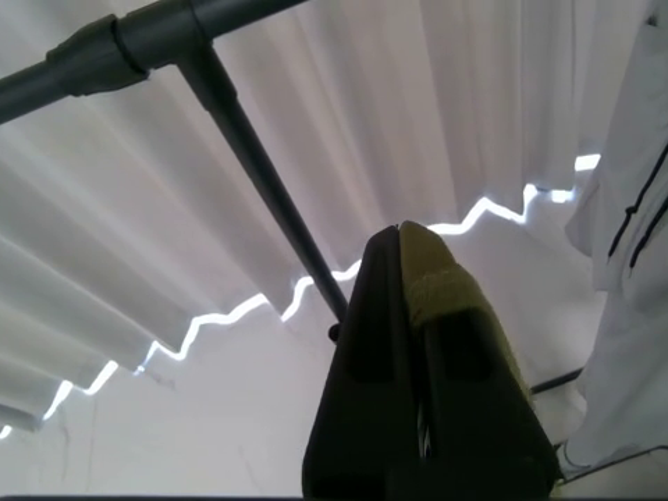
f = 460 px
Distance of pixel (148, 443) from camera < 2.1 feet? Write 1 for yes and 0 for no. 0
Pixel (526, 123) vs pixel (208, 393): is the first one farther from the camera? Write 1 for yes and 0 for no. 0
Would you say pixel (178, 125) or pixel (276, 326) is farther from the camera? pixel (276, 326)
the depth at pixel (515, 308)? 4.1 feet
Does pixel (199, 263) sit beyond the 2 feet mark from the camera? Write 1 for yes and 0 for no. 1
I'm wondering how far pixel (199, 263) is from pixel (515, 308). 3.0 feet
